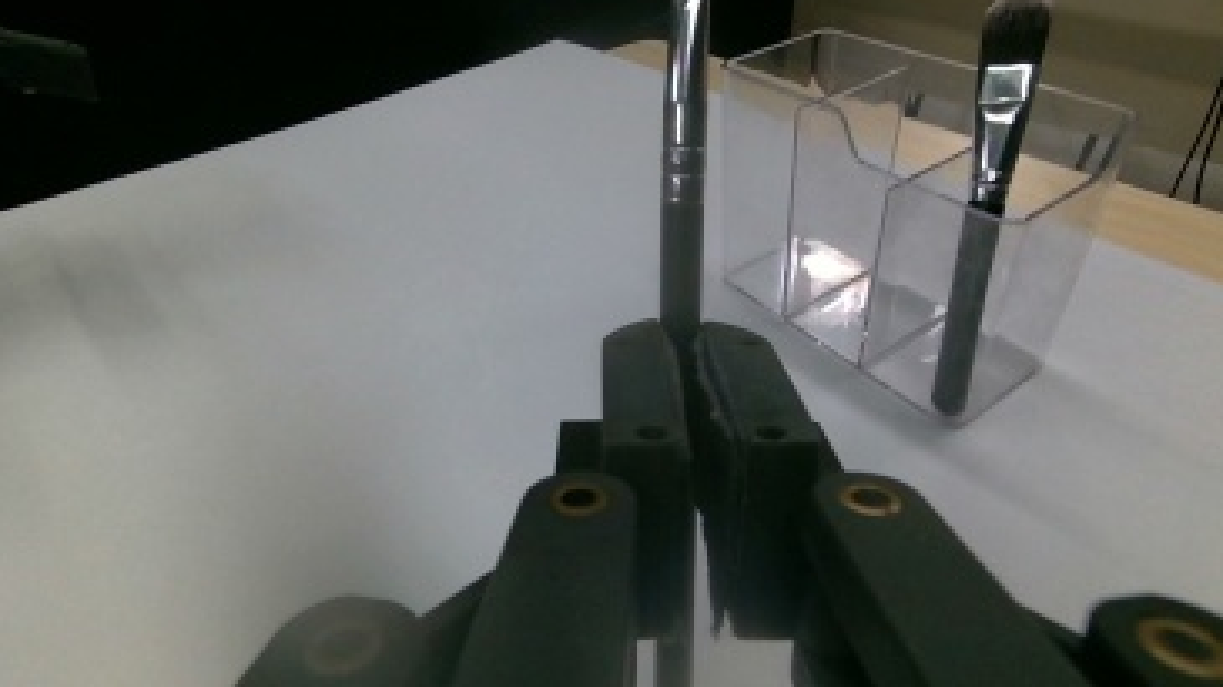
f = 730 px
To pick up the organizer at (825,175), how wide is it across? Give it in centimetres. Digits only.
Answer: 13.0
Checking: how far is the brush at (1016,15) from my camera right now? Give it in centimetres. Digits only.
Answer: 23.3
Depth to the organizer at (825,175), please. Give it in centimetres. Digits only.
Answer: 25.3
